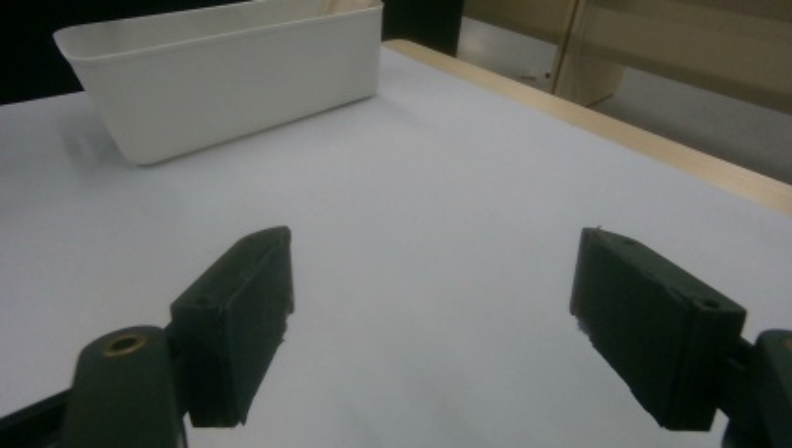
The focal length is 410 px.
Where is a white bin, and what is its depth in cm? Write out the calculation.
Position in the image: (197, 77)
Endpoints: (89, 98), (378, 58)
Size in the image = sqrt((378 - 89)^2 + (98 - 58)^2) = 292 px
Physical size ≈ 25.5 cm
Depth = focal length * physical size / size in the image = 410 * 25.5 / 292 = 35.8 cm
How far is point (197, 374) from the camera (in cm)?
6.5
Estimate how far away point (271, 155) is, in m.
0.363
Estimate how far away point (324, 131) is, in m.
0.398
